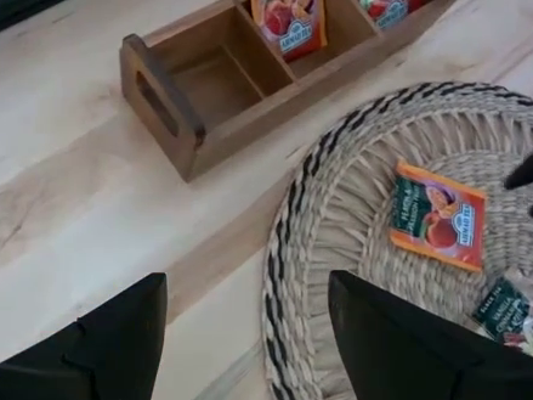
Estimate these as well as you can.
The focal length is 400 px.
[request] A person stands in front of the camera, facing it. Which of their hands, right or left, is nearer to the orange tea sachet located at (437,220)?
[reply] left
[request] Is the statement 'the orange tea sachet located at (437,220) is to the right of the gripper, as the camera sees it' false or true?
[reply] true
